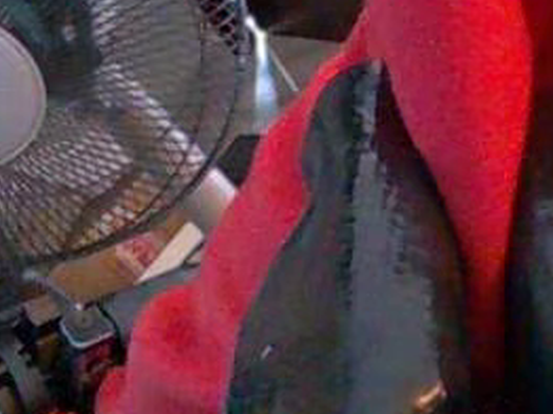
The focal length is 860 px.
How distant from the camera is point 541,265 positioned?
61mm

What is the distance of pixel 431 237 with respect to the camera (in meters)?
0.06

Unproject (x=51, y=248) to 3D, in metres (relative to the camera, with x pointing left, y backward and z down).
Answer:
(0.153, -0.615, 0.026)

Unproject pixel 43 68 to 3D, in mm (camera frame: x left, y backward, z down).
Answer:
(150, -563, -91)

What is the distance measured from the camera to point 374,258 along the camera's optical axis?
0.200 ft

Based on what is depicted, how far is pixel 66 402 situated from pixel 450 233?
0.26m

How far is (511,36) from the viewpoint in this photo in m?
0.07

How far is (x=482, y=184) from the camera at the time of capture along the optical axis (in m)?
0.07

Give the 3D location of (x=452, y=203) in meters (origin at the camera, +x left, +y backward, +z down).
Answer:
(-0.014, -0.066, 0.000)

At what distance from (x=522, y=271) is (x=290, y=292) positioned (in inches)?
0.68

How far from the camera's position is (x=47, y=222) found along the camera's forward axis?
1.984ft

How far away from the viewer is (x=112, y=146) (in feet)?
1.99

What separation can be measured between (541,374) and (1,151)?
52.4 cm

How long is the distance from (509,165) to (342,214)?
0.01 meters

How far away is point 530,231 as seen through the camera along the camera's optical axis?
0.06 m

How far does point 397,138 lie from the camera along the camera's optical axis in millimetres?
68
